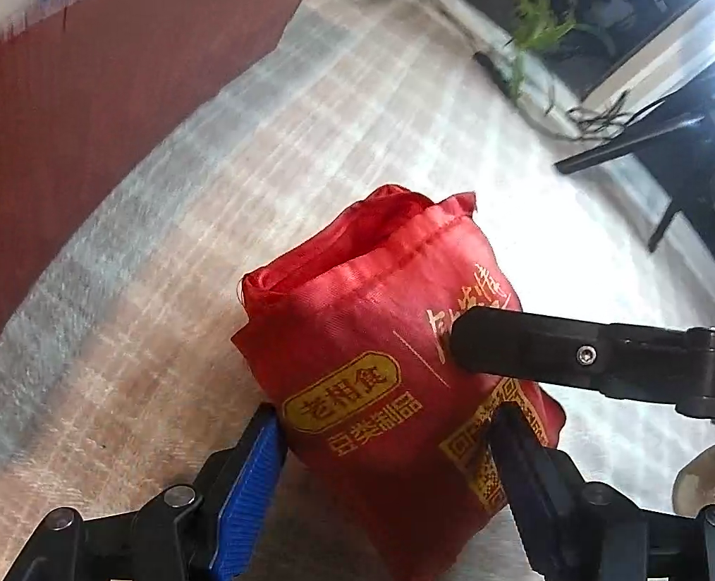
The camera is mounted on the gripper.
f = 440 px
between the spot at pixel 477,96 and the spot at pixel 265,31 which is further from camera The spot at pixel 477,96 is the more distant one.
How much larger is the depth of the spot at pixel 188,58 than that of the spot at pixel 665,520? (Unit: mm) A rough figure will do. That's about 84 mm.
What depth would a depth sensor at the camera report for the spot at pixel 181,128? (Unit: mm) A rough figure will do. Looks like 186 mm.
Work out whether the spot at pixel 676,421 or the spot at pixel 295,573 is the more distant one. It's the spot at pixel 676,421.
